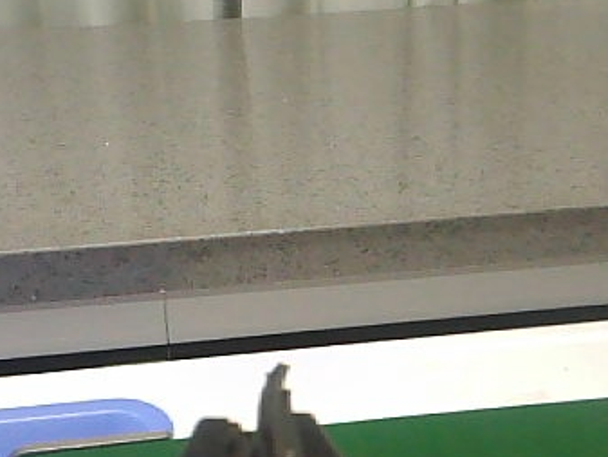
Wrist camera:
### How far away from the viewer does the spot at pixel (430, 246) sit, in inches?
23.7

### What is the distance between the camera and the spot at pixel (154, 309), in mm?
604

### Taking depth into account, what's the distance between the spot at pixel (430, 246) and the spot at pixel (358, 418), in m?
0.128

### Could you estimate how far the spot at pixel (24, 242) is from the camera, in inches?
22.5

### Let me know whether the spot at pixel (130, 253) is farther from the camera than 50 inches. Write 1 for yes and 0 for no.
0

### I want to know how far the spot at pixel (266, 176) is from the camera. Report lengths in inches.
26.4

